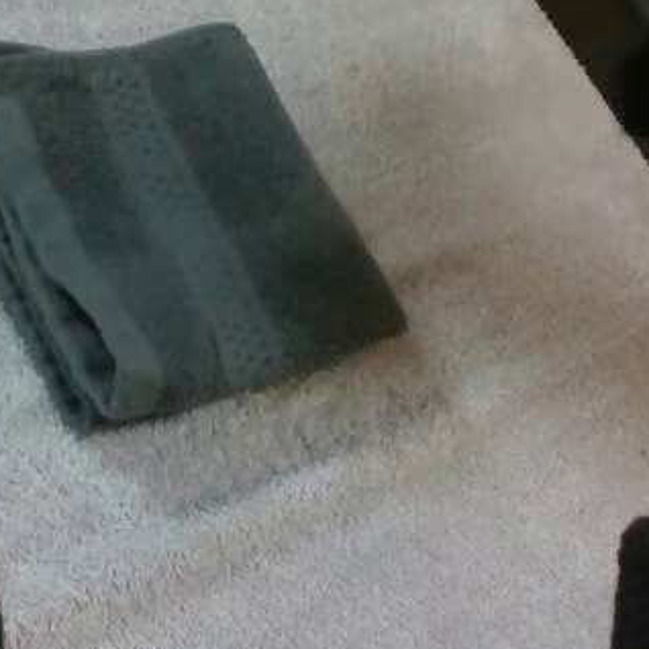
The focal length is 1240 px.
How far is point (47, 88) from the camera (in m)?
0.446
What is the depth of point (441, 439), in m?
0.479
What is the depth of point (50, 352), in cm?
40.5
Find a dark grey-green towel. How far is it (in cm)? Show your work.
Location: (166, 245)
Endpoints: (80, 54), (240, 389)
Size in pixels = sqrt((240 - 80)**2 + (389 - 54)**2) = 371 px
Real size ~ 14.1 cm
Depth = focal length * real size / size in pixels = 1240 * 14.1 / 371 = 47.1 cm
